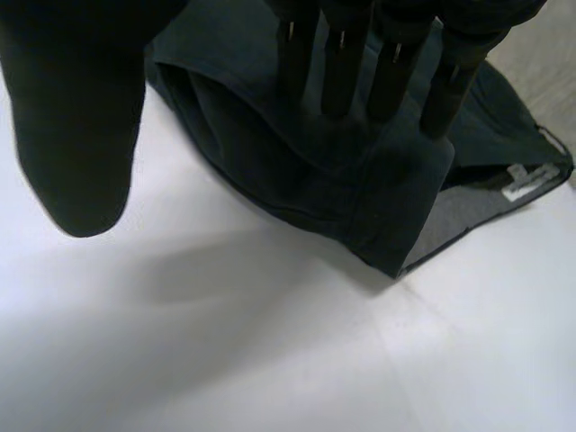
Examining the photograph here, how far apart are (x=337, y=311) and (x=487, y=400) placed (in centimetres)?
11.5

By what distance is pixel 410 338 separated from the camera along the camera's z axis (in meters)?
0.21

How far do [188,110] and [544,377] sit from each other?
306 millimetres

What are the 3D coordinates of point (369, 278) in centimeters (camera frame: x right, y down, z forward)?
(5.2, 4.0, 21.7)

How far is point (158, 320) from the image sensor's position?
16.6 centimetres

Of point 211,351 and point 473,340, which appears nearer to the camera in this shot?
point 211,351

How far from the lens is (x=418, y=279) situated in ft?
0.79

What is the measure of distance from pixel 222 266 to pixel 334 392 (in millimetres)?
85

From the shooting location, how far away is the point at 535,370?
25.4cm

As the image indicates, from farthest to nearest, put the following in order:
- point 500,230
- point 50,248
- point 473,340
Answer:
point 500,230, point 473,340, point 50,248

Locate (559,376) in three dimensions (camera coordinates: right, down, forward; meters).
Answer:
(0.206, 0.123, 0.263)

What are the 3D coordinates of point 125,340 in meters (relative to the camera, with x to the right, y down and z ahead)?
(-0.072, 0.057, 0.158)

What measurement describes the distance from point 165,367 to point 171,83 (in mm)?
156

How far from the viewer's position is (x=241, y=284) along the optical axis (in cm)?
18.7

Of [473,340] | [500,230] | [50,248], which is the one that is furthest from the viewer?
[500,230]

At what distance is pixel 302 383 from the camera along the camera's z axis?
174 millimetres

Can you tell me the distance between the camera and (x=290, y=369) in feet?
0.57

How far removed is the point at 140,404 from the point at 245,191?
0.12 meters

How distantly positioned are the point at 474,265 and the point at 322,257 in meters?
0.15

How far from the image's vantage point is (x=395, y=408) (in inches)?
7.31

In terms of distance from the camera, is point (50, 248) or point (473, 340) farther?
point (473, 340)

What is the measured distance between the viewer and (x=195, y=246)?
188 mm

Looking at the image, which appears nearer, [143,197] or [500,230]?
[143,197]
